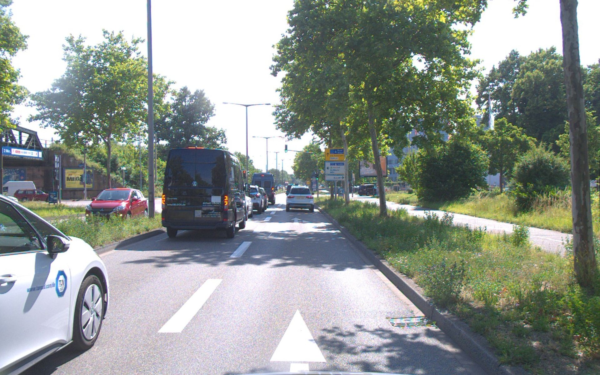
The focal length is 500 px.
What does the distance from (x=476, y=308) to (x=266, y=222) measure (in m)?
16.1

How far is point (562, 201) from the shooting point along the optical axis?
22.4m

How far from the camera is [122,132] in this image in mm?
41981

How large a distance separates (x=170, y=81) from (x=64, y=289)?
3786cm

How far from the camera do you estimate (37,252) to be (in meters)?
3.80

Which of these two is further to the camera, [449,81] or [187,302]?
[449,81]

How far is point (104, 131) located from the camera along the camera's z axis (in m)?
40.0

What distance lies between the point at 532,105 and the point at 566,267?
70.0 meters

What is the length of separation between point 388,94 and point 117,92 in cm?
2353

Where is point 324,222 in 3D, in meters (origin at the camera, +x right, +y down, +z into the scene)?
(0.86, 1.61, 22.39)

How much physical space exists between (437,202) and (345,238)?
22.2m

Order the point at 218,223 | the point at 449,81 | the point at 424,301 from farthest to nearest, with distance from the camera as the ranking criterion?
the point at 449,81 → the point at 218,223 → the point at 424,301

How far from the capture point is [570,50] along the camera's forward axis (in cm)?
666

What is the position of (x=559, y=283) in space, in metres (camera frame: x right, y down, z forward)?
(3.29, 1.22, 6.52)

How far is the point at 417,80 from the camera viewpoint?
73.0ft

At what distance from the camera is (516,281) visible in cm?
705

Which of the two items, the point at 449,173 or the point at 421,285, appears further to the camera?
the point at 449,173

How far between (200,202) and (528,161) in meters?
17.9

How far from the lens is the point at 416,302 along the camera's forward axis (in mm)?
6850

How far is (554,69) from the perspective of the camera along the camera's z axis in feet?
242

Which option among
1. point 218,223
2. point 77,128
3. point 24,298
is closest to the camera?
point 24,298

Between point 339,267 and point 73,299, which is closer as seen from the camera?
point 73,299

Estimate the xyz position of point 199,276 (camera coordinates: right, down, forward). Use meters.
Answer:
(-1.82, 1.51, 8.74)
